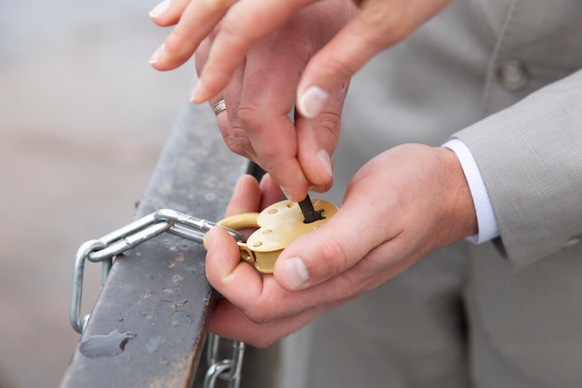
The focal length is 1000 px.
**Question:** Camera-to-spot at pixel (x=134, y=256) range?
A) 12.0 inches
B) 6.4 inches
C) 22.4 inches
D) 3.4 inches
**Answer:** C)

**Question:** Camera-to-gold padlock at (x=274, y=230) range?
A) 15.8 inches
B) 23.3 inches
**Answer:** B)

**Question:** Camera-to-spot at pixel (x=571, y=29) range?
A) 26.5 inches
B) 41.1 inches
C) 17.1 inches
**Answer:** A)

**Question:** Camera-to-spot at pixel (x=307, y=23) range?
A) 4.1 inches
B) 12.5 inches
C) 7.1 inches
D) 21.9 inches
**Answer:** D)

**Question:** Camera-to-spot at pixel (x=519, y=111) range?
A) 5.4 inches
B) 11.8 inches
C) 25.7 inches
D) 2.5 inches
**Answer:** C)

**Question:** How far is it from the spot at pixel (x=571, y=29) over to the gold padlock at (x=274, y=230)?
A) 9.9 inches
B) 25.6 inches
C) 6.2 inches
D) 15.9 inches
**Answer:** A)

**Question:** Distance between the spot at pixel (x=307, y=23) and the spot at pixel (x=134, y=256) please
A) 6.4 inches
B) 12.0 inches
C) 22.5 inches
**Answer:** A)

